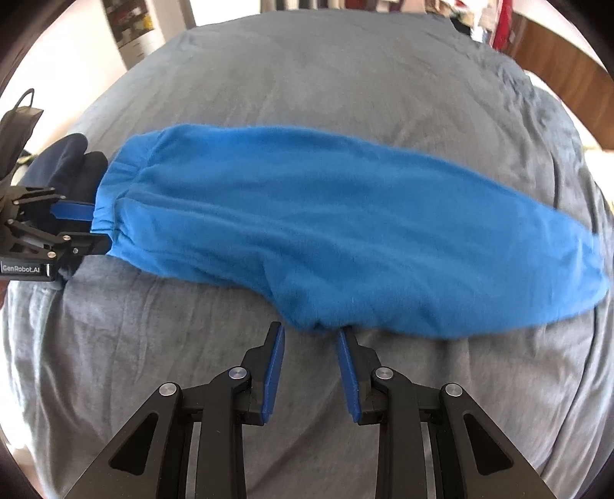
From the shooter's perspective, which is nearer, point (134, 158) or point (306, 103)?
point (134, 158)

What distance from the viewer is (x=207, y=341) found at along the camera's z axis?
0.148 metres

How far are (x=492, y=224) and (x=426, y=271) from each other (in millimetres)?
105

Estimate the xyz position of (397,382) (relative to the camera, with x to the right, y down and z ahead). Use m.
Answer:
(0.031, 0.041, 0.069)

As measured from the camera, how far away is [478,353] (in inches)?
5.24

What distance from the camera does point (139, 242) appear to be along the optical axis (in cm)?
14.8

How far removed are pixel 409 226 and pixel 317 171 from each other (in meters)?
0.082

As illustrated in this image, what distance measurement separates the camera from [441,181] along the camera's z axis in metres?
0.178

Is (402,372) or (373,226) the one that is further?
(373,226)

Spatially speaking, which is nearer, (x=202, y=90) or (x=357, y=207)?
(x=357, y=207)

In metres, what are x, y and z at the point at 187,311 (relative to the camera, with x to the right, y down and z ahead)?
(-0.091, 0.035, 0.157)

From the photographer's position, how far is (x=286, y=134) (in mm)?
182

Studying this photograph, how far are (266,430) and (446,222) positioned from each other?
0.202 m

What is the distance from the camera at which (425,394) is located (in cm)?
6.7

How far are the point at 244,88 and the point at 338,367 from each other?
1.218ft

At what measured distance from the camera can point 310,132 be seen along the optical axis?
7.11 inches

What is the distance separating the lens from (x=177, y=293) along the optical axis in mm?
163

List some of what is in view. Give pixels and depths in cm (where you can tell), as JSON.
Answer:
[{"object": "wooden headboard", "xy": [557, 65]}, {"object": "pants", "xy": [326, 230], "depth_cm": 15.8}]
